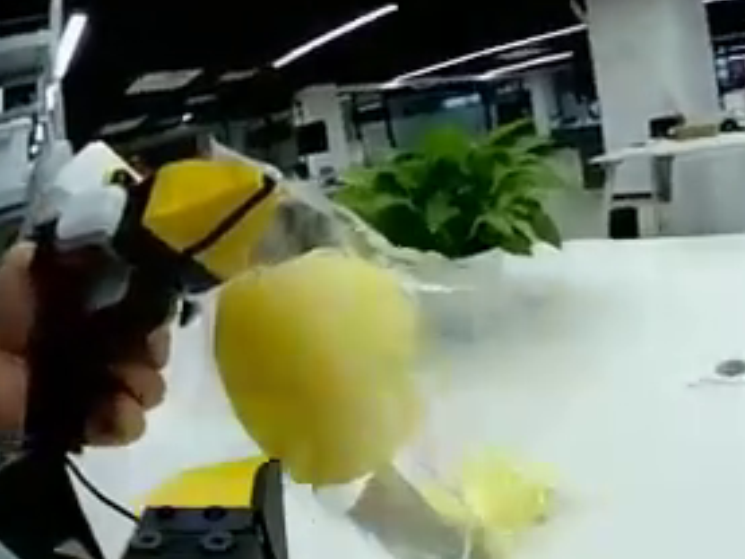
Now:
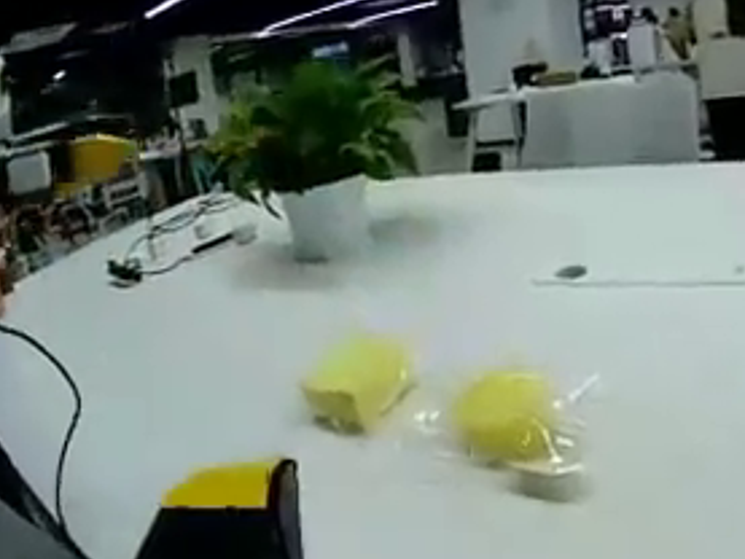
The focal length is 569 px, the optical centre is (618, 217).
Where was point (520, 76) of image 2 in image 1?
[657, 129]
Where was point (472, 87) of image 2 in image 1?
[608, 139]
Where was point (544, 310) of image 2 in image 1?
[705, 418]
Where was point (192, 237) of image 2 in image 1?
hidden
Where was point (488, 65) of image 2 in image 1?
[624, 117]
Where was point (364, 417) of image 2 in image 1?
[497, 548]
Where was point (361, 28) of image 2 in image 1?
[494, 79]
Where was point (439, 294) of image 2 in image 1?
[585, 390]
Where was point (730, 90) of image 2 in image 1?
out of view
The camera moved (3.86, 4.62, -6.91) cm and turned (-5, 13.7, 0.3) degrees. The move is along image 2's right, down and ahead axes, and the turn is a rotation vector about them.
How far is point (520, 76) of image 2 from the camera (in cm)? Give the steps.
Match in image 1: (657, 129)
Lens distortion: small
Corrected for the turn = (657, 129) rotated by (5, -13.7, -0.3) degrees = (519, 76)
Parallax in x = 519 − 520 = -1 px, too small to triangulate
Estimated depth ≈ 476.8 cm
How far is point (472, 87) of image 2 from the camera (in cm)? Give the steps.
Match in image 1: (608, 139)
Lens distortion: small
Corrected for the turn = (608, 139) rotated by (5, -13.7, -0.3) degrees = (467, 84)
Parallax in x = 467 − 472 = -5 px, too small to triangulate
Estimated depth ≈ 518.5 cm
